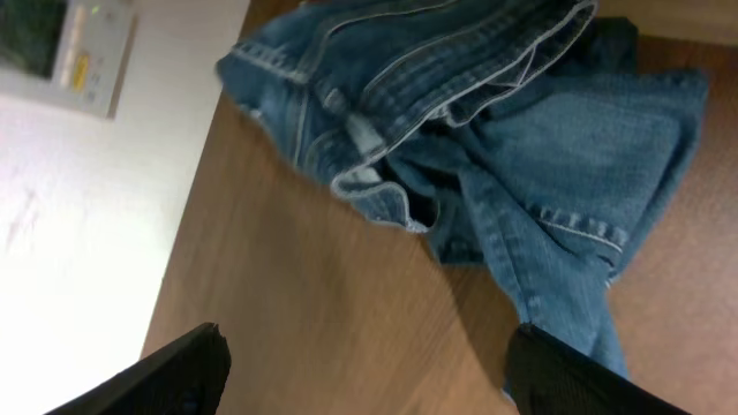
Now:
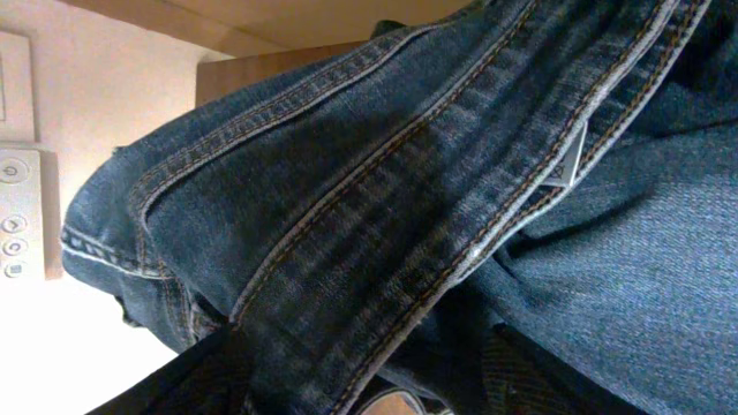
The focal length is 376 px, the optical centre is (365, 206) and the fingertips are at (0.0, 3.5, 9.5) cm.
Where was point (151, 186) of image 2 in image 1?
[340, 19]
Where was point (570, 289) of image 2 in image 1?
[505, 137]
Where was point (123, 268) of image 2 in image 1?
[283, 69]
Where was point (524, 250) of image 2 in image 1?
[488, 120]
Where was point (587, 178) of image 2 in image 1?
[525, 86]
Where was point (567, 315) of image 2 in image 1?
[502, 152]
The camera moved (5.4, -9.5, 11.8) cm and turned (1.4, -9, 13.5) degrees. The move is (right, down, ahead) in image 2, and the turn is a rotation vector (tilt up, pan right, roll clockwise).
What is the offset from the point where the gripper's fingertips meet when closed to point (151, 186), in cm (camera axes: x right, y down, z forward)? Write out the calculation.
Match in image 1: (340, 19)
Lens distortion: small
Without the rotation = (340, 19) rotated by (-1.4, 9, -13.5) degrees = (357, 35)
Disparity in x = 357 − 151 = 206 px
Pixels from centre = 357 − 365 = -8 px
Depth = (focal length × move right − pixels from centre × move ahead) ÷ disparity = (376 × 5.4 − (-8) × 11.8) ÷ 206 = (2030.4 − (-94.4)) ÷ 206 = 2124.8 ÷ 206 = 10.3 cm
Right of the camera = (x − centre x) × depth ÷ focal length = (151 − 365) × 10.3 ÷ 376 = -5.9 cm
Down from the camera = (y − centre y) × depth ÷ focal length = (186 − 206) × 10.3 ÷ 376 = -0.5 cm
From the fingertips = (right, down, depth) − fingertips = (-5.9, -0.5, 10.3) − (0.0, 3.5, 9.5) = (-5.9, -4.0, 0.8) cm
Would closing now pinch that exact spot? no
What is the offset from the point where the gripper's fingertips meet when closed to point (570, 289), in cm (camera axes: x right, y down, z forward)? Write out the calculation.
Match in image 1: (505, 137)
Lens distortion: small
Without the rotation = (505, 137) rotated by (-1.4, 9, -13.5) degrees = (554, 102)
Disparity in y = 102 − 289 = -187 px
Pixels from centre = 102 − 206 = -104 px
Depth = (focal length × move down − pixels from centre × move ahead) ÷ disparity = (376 × (-9.5) − (-104) × 11.8) ÷ (-187) = (-3572 − (-1227.2)) ÷ (-187) = -2344.8 ÷ (-187) = 12.5 cm
Right of the camera = (x − centre x) × depth ÷ focal length = (570 − 365) × 12.5 ÷ 376 = 6.8 cm
Down from the camera = (y − centre y) × depth ÷ focal length = (289 − 206) × 12.5 ÷ 376 = 2.8 cm
From the fingertips = (right, down, depth) − fingertips = (6.8, 2.8, 12.5) − (0.0, 3.5, 9.5) = (6.8, -0.7, 3.0) cm
Would closing now pinch that exact spot? no
